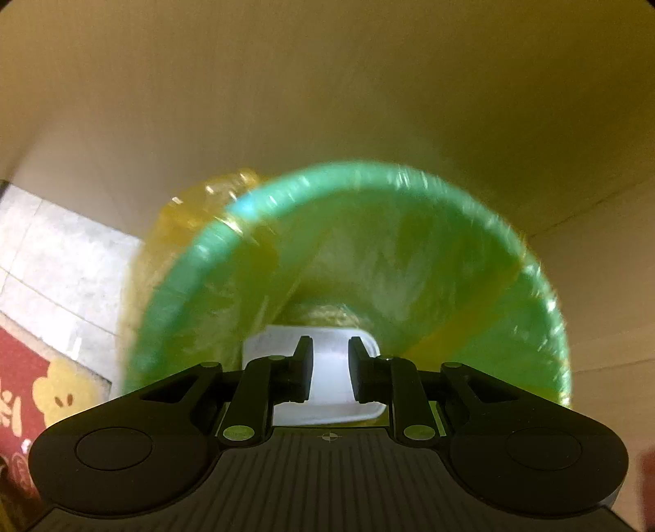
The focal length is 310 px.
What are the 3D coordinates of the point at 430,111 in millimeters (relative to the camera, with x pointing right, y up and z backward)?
(60, 93, -157)

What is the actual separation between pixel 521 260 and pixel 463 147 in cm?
8.6

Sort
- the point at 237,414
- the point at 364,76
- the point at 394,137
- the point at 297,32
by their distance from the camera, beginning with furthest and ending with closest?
1. the point at 394,137
2. the point at 364,76
3. the point at 297,32
4. the point at 237,414

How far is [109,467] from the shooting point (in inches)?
1.55

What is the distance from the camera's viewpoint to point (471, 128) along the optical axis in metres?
0.159

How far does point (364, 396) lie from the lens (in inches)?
4.05

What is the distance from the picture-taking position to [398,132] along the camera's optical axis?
0.177 meters

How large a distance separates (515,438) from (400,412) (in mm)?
30

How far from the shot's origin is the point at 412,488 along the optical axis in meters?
0.043

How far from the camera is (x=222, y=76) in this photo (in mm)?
154

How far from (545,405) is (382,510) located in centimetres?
5.2

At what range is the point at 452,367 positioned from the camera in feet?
0.303

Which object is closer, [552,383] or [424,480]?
[424,480]

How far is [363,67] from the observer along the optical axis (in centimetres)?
14.1

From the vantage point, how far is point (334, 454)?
2.12 inches

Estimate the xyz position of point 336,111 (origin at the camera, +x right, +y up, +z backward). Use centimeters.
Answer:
(0.5, 9.7, -17.2)

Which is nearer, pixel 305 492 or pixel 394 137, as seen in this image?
pixel 305 492

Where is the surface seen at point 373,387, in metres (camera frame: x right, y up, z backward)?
(0.016, -0.041, -0.101)

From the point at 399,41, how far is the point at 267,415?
16.9 centimetres

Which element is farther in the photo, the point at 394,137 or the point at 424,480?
the point at 394,137

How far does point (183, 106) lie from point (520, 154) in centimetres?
23.3

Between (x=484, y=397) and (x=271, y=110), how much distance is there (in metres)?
0.191

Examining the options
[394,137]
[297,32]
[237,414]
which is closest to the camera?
[237,414]
